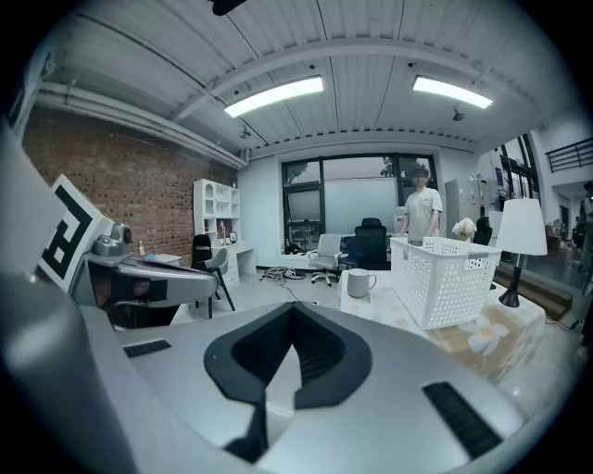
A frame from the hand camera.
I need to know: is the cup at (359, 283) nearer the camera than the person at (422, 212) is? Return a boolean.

true

